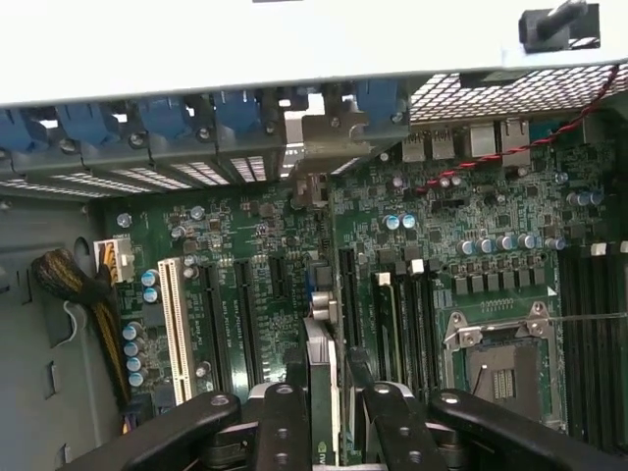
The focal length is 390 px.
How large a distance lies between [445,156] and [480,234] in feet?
0.19

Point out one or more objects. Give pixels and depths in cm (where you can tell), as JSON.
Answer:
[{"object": "green motherboard", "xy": [481, 227], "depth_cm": 24.4}, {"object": "CPU socket", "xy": [501, 363], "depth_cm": 24.7}, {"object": "gpu", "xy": [320, 355]}]

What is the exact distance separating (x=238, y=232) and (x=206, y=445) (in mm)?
150

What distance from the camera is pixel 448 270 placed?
0.24m

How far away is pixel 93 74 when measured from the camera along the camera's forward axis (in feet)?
0.25

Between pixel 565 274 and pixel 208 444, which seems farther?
pixel 565 274

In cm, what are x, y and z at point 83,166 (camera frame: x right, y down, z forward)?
(-7.1, -2.3, 11.9)

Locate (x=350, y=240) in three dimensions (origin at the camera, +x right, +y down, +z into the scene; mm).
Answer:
(23, 0, 236)

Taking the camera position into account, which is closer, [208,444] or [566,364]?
[208,444]

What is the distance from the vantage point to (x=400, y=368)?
0.787ft

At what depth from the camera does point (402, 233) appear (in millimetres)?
239

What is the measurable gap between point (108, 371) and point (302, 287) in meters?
0.12

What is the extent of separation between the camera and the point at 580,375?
0.25 meters

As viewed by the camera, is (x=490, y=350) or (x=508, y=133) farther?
(x=490, y=350)

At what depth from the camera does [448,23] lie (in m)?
0.08

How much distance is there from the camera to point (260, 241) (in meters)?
0.23

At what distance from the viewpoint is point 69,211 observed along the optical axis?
0.642ft

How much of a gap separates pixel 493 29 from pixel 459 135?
0.15 m
